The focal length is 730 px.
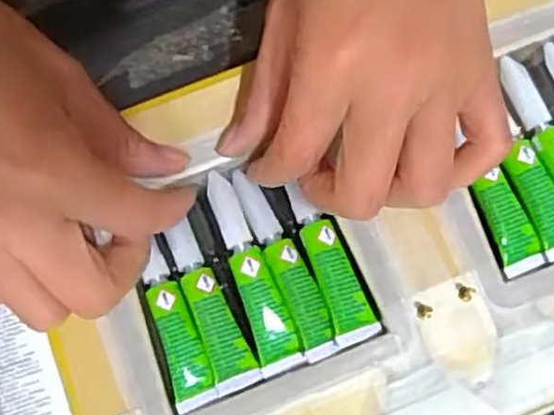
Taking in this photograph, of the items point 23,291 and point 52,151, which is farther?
point 23,291

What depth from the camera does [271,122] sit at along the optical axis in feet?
0.910

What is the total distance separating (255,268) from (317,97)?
0.077 metres

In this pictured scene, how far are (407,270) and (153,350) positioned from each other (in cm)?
10.2

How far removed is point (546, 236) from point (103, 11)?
0.734 ft

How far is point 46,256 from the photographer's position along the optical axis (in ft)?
0.775

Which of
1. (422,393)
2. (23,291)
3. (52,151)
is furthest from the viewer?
(422,393)

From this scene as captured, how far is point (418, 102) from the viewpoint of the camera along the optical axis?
0.237 meters

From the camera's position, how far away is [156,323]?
0.281m

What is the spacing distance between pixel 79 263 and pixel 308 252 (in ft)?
0.291

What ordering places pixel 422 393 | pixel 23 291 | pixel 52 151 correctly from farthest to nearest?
pixel 422 393
pixel 23 291
pixel 52 151

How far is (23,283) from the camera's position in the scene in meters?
0.244

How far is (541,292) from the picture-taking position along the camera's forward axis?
0.915 feet

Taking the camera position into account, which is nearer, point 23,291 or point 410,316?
point 23,291

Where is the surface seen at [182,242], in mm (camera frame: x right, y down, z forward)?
(-37, 14, 289)

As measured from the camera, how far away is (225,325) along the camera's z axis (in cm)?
28.0

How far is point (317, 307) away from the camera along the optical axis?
28.0cm

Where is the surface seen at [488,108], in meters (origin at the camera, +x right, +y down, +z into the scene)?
(0.072, -0.034, 0.250)

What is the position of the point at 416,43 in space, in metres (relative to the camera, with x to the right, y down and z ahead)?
(0.044, -0.052, 0.230)

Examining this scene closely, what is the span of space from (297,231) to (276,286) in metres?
0.025

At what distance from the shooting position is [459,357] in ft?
0.894

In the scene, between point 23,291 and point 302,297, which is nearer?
point 23,291

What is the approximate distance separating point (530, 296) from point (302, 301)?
8.7cm
